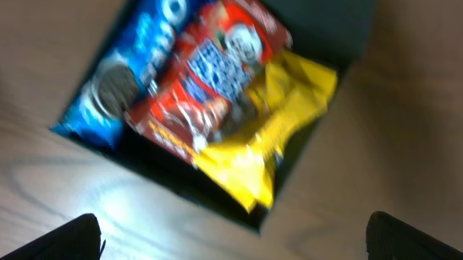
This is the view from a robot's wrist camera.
Determine how far the end effector tips are from the yellow plastic sweet packet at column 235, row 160. Round it. Don't use digits. twelve centimetres
